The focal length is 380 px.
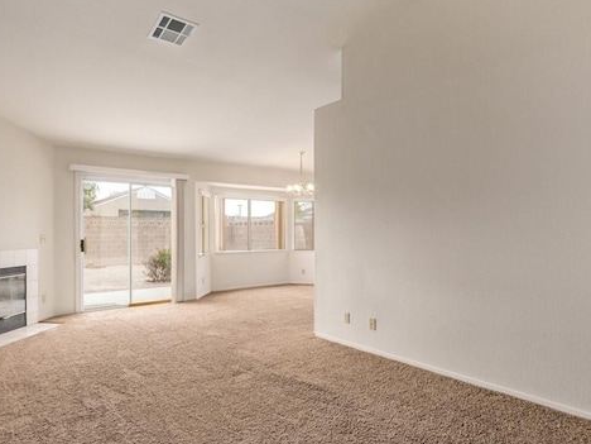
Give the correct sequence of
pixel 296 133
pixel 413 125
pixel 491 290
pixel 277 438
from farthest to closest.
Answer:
pixel 296 133
pixel 413 125
pixel 491 290
pixel 277 438

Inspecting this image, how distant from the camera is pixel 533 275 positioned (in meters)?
2.66

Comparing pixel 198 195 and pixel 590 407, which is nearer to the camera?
pixel 590 407

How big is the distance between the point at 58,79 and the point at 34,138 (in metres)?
1.84

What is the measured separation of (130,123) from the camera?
16.5 feet

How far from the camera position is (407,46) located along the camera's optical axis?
3437 millimetres

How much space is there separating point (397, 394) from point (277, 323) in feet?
7.91

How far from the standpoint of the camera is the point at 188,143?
605 centimetres

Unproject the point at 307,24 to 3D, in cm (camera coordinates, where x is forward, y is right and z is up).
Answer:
(351, 11, 179)

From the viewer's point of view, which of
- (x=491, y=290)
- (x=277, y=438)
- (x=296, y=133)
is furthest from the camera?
(x=296, y=133)

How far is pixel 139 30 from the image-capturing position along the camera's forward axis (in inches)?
129

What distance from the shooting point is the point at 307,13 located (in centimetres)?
336

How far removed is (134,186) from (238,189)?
2.22 metres

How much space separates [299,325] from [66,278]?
12.2 ft

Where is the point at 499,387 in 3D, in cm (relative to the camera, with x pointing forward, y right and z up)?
(281, 153, -125)

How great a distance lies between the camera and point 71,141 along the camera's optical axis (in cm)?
554

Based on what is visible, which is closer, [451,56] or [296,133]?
[451,56]

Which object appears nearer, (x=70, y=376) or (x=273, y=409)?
(x=273, y=409)

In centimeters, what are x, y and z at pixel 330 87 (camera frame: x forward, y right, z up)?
(471, 42, 164)

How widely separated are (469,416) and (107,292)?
19.3 ft

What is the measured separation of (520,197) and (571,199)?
30 centimetres

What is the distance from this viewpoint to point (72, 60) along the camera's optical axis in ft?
11.7

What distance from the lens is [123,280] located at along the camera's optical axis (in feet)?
20.8
